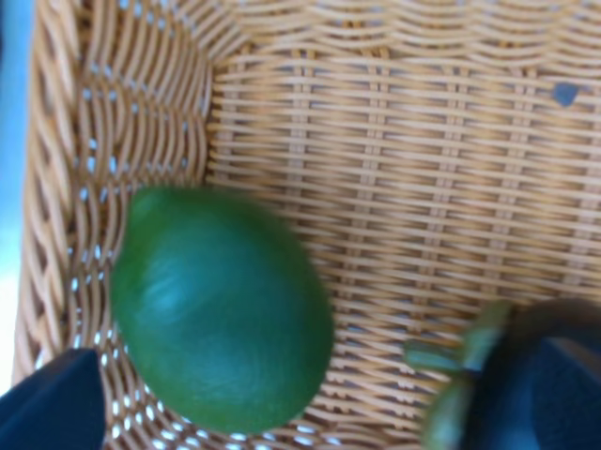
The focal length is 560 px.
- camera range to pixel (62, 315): 15 cm
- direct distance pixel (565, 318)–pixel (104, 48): 14 cm
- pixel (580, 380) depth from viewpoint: 10 cm
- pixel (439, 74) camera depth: 19 cm
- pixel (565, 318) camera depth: 15 cm
